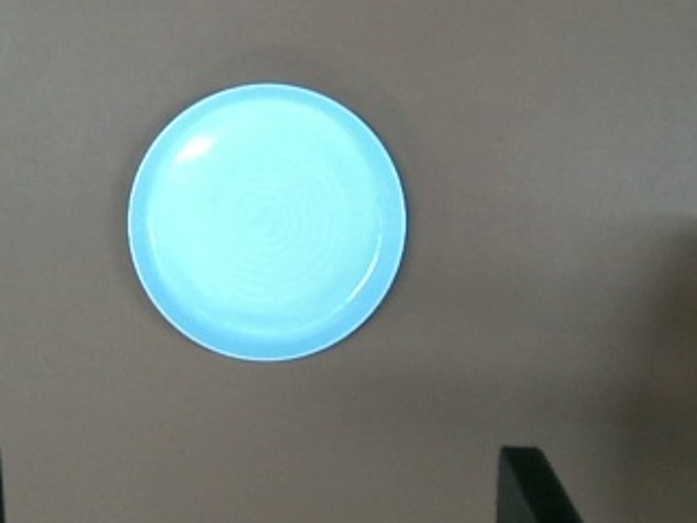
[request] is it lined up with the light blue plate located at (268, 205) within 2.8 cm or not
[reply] yes
